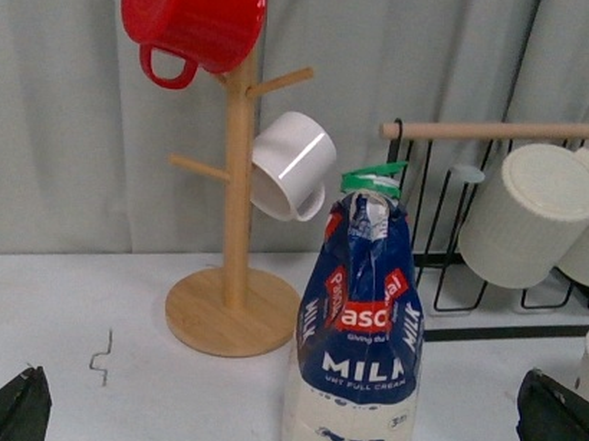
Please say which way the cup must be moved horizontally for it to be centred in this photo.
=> right
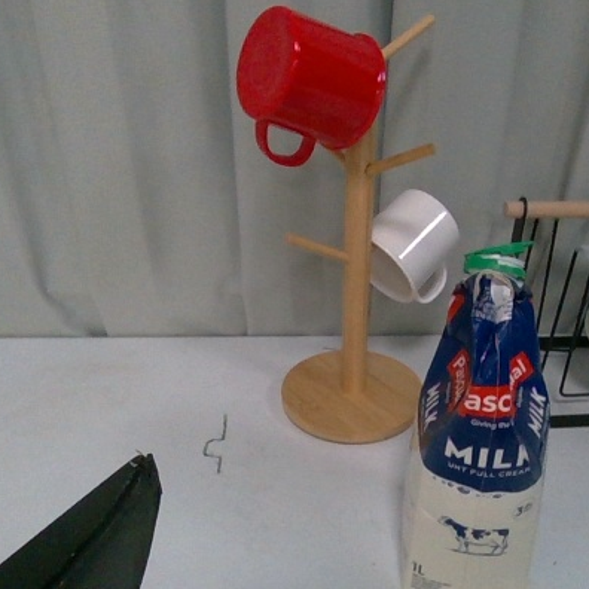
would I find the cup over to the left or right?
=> right
